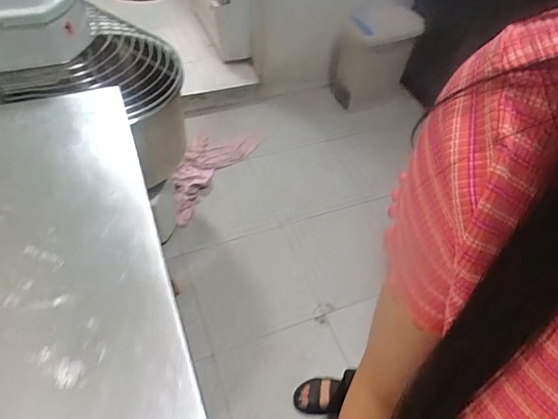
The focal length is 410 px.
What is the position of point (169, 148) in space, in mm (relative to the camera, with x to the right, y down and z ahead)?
(-343, -192, 1273)

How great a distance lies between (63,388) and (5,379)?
68mm

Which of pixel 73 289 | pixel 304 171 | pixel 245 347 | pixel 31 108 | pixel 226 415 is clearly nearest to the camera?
pixel 73 289

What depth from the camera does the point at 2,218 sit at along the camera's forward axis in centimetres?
61.0

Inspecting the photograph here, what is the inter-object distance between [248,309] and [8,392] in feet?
3.28

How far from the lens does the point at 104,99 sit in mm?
849

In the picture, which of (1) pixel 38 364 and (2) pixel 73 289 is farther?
(2) pixel 73 289

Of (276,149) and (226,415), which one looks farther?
(276,149)

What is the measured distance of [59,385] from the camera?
46.8 centimetres

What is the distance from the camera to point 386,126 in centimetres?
203.0

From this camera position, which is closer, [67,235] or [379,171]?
[67,235]

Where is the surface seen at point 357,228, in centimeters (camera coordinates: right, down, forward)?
(32.0, 7.7, 164.3)

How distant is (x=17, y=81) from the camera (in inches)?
35.85

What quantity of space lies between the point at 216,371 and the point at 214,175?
2.795 feet

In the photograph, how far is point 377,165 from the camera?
1.99 m

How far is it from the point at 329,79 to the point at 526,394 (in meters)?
1.96

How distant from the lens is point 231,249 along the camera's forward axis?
5.184ft

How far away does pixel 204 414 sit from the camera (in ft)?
1.53

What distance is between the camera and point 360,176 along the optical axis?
1.98 metres

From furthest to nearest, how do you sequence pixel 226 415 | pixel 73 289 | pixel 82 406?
pixel 226 415 → pixel 73 289 → pixel 82 406

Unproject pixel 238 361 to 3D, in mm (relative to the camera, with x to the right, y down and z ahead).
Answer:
(-131, 493, 1318)

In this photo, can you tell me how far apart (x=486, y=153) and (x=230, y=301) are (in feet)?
4.37

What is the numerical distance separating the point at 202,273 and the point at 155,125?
591 mm
